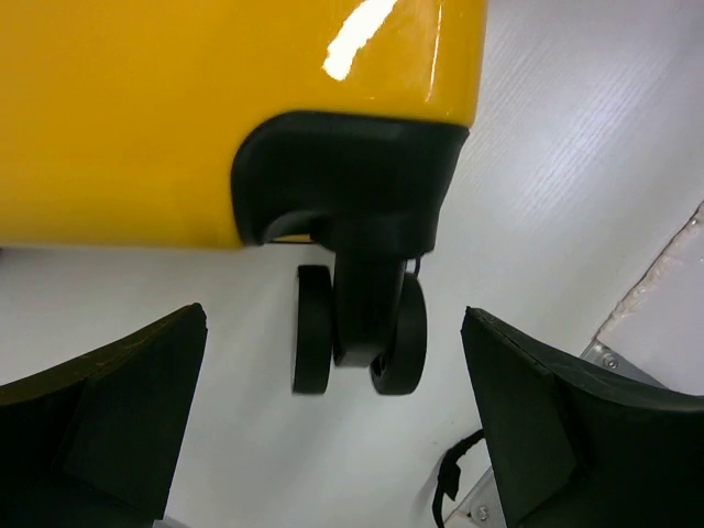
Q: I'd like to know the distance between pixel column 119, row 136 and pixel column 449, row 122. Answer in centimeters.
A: The Euclidean distance from pixel column 119, row 136 to pixel column 449, row 122 measures 9.1 centimeters.
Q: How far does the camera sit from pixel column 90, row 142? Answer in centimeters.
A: The depth of pixel column 90, row 142 is 11.4 centimeters.
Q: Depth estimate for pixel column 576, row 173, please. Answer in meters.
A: From where the picture was taken, pixel column 576, row 173 is about 0.343 meters away.
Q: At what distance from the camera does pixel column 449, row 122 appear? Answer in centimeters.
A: From the viewpoint of this photo, pixel column 449, row 122 is 12.3 centimeters away.
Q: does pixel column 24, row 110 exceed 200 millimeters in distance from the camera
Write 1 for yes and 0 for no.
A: 0
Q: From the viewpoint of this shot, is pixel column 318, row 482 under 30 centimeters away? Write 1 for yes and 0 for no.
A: 0
